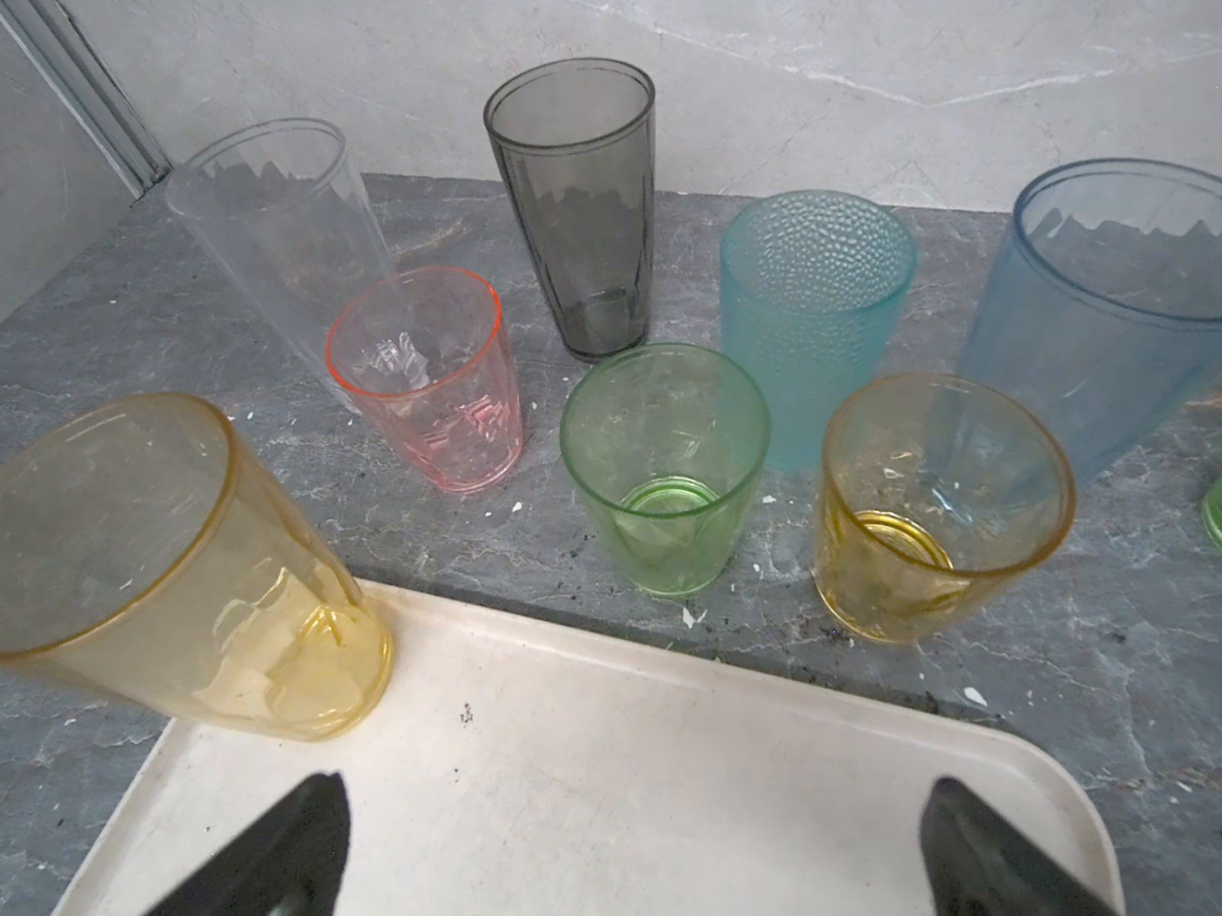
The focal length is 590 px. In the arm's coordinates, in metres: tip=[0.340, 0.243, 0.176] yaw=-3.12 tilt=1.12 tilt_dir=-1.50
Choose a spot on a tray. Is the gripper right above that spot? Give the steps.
Tray: at (649, 804)
Going straight down, the gripper lands at: (680, 885)
Error right in the picture ≈ -0.012 m
Error up in the picture ≈ 0.025 m
Picture right, in the arm's axes = (cos(yaw), sin(yaw)) = (cos(-3.12), sin(-3.12)) = (-1.000, -0.022)
Picture up, in the arm's axes = (-sin(yaw), cos(yaw)) = (0.022, -1.000)
Move = error right × picture right + error up × picture up = -0.012 × (-1.000, -0.022) + 0.025 × (0.022, -1.000) = (0.013, -0.025) m
Target = tip + move = (0.340, 0.243) + (0.013, -0.025) = (0.353, 0.218) m
Distance to move = √(0.013² + (-0.025)²) = 0.028 m
Lined up (within 0.02 m)? 0.028 ≥ 0.02, so no
